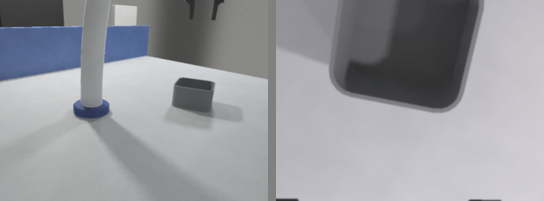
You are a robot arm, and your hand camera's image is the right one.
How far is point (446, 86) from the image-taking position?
31.5 cm

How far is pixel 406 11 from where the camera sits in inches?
11.78

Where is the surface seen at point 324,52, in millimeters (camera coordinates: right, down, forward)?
(-80, -45, 318)

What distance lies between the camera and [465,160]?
0.347 m

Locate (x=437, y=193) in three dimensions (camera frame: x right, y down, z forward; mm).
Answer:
(28, 96, 361)

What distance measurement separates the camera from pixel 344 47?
28.3 centimetres

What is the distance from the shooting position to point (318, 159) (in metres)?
0.354

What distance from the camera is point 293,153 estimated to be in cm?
35.3

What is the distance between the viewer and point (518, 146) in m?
0.340

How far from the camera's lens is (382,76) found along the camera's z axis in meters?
0.320

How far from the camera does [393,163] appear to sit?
13.86 inches
